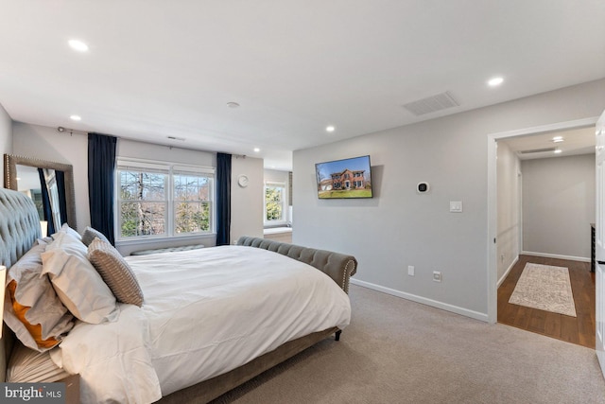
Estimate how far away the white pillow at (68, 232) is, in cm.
251.0
